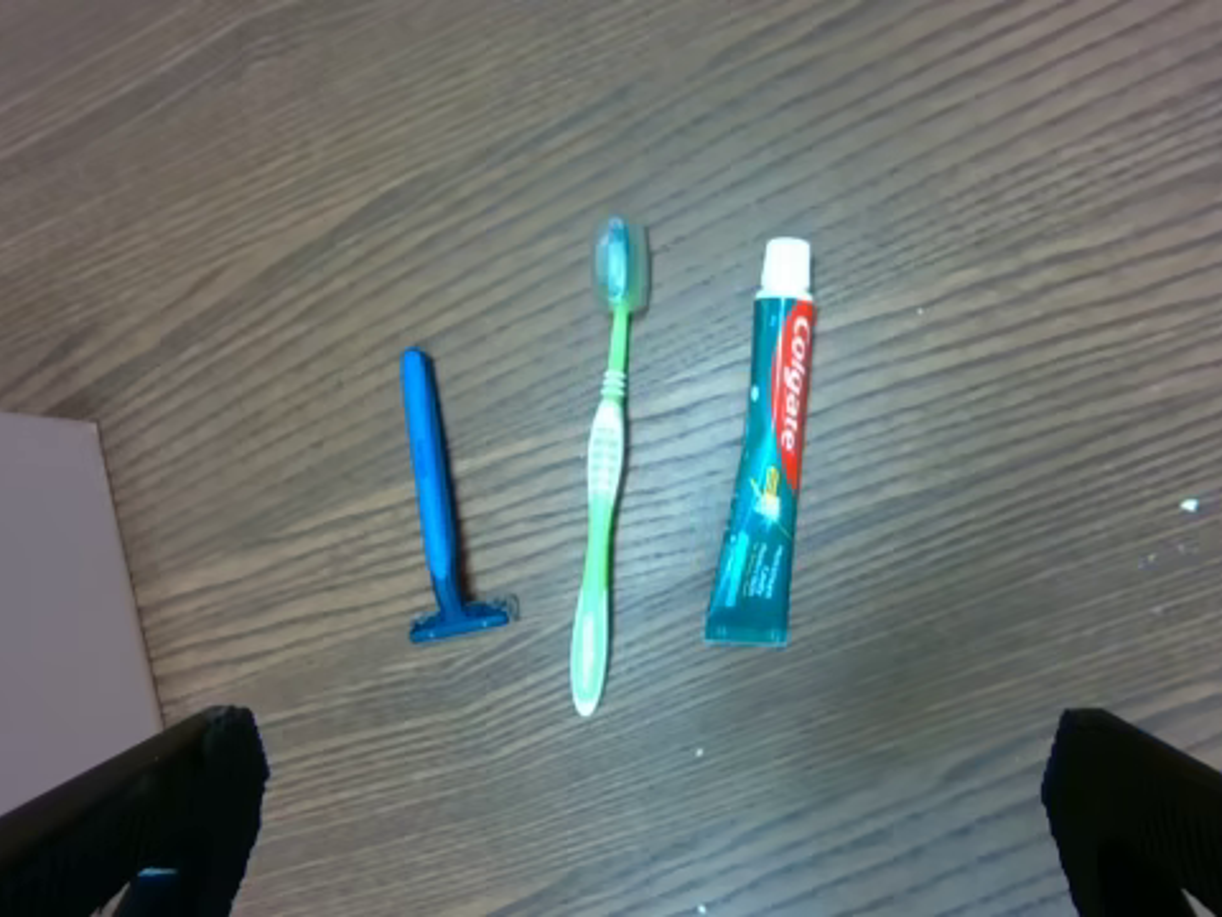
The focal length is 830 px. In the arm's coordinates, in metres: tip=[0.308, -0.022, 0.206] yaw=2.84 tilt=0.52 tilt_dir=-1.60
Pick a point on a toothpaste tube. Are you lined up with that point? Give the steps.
Toothpaste tube: at (747, 615)
Spot straight below the gripper: (731, 592)
Error right in the image ≈ 0.006 m
Error up in the image ≈ -0.009 m
Image right, in the arm's axes = (cos(yaw), sin(yaw)) = (cos(2.84), sin(2.84)) = (-0.955, 0.297)
Image up, in the arm's axes = (-sin(yaw), cos(yaw)) = (-0.297, -0.955)
Move = error right × image right + error up × image up = 0.006 × (-0.955, 0.297) + (-0.009) × (-0.297, -0.955) = (-0.003, 0.010) m
Target = tip + move = (0.308, -0.022) + (-0.003, 0.010) = (0.305, -0.012) m
Distance to move = √((-0.003)² + 0.010²) = 0.010 m
Lined up (within 0.02 m)? 0.010 < 0.02, so yes
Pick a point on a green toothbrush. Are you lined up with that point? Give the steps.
Green toothbrush: at (617, 253)
Spot straight below the gripper: (731, 592)
Error right in the image ≈ -0.043 m
Error up in the image ≈ 0.125 m
Image right, in the arm's axes = (cos(yaw), sin(yaw)) = (cos(2.84), sin(2.84)) = (-0.955, 0.297)
Image up, in the arm's axes = (-sin(yaw), cos(yaw)) = (-0.297, -0.955)
Move = error right × image right + error up × image up = -0.043 × (-0.955, 0.297) + 0.125 × (-0.297, -0.955) = (0.004, -0.132) m
Target = tip + move = (0.308, -0.022) + (0.004, -0.132) = (0.312, -0.154) m
Distance to move = √(0.004² + (-0.132)²) = 0.132 m
Lined up (within 0.02 m)? 0.132 ≥ 0.02, so no
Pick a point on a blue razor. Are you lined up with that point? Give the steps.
Blue razor: at (459, 620)
Spot straight below the gripper: (731, 592)
Error right in the image ≈ -0.105 m
Error up in the image ≈ -0.014 m
Image right, in the arm's axes = (cos(yaw), sin(yaw)) = (cos(2.84), sin(2.84)) = (-0.955, 0.297)
Image up, in the arm's axes = (-sin(yaw), cos(yaw)) = (-0.297, -0.955)
Move = error right × image right + error up × image up = -0.105 × (-0.955, 0.297) + (-0.014) × (-0.297, -0.955) = (0.104, -0.018) m
Target = tip + move = (0.308, -0.022) + (0.104, -0.018) = (0.412, -0.040) m
Distance to move = √(0.104² + (-0.018)²) = 0.106 m
Lined up (within 0.02 m)? 0.106 ≥ 0.02, so no
